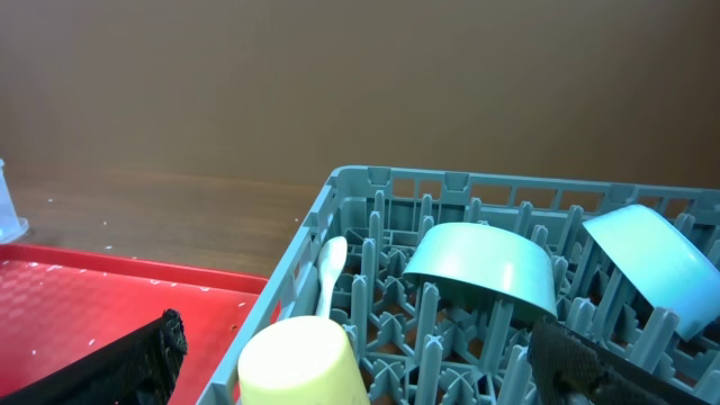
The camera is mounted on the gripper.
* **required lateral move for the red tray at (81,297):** Left.
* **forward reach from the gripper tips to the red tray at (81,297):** 22.6 cm.
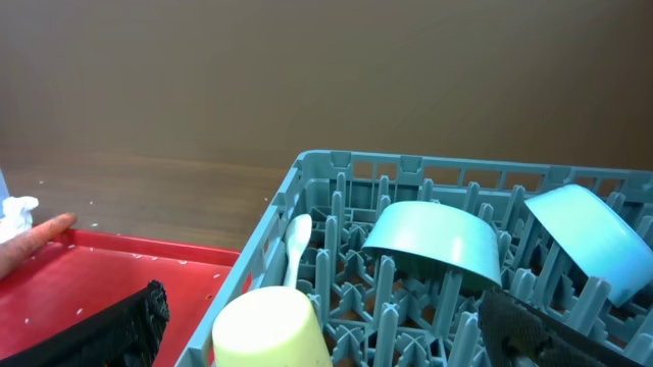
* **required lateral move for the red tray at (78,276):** Left.
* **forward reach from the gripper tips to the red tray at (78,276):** 21.4 cm.
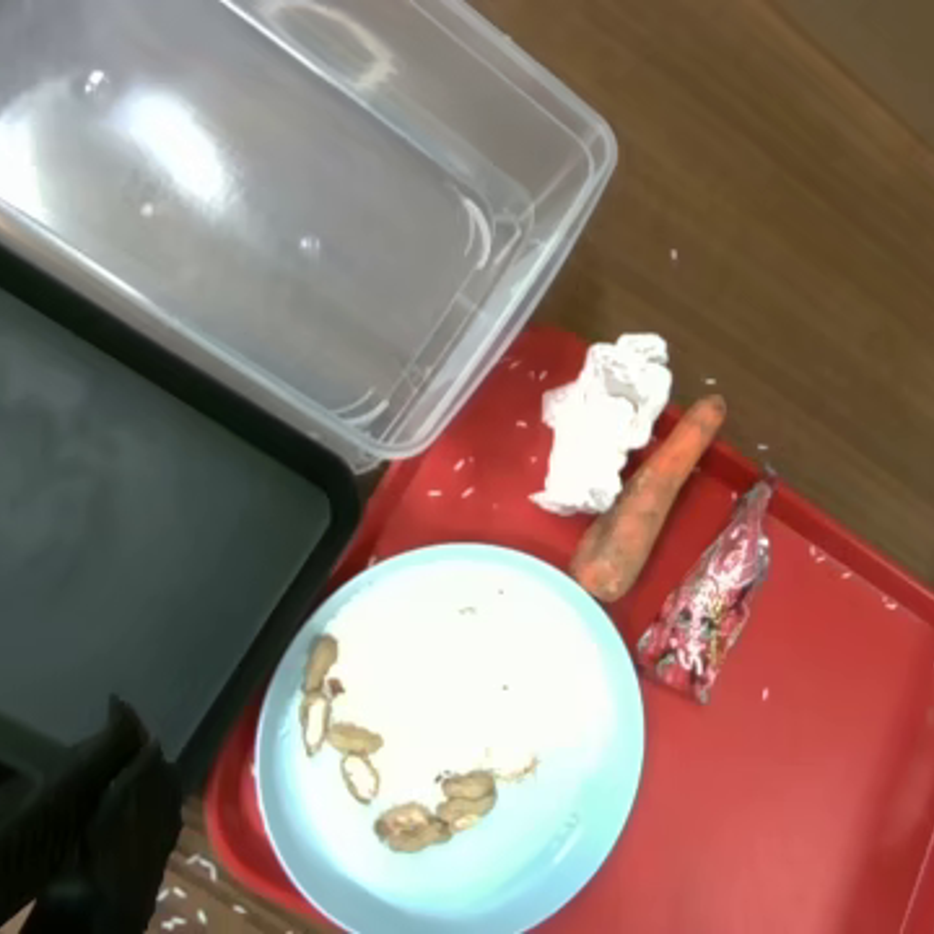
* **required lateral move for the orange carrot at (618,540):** Right.
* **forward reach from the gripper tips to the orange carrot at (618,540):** 29.4 cm.
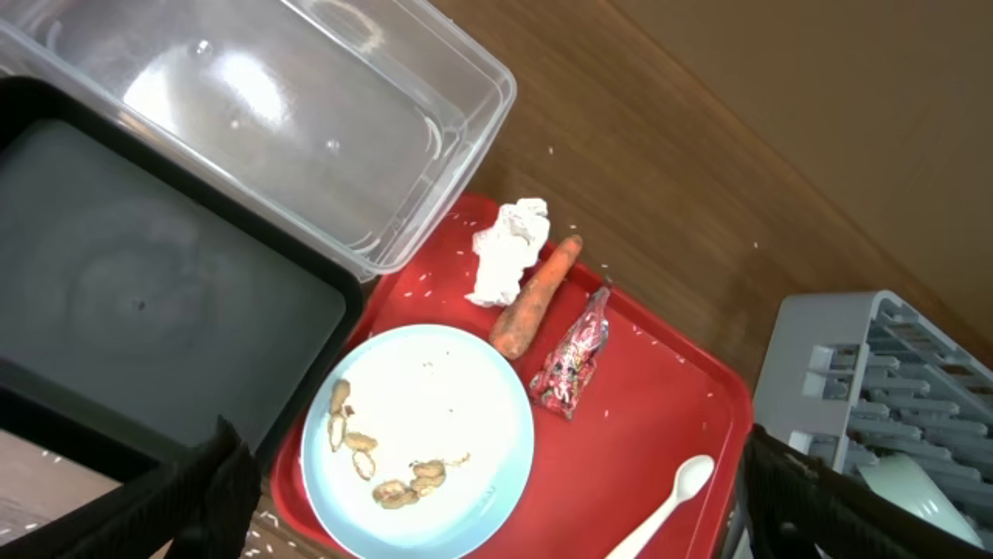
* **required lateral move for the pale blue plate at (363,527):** Left.
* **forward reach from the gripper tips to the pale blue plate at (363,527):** 18.8 cm.
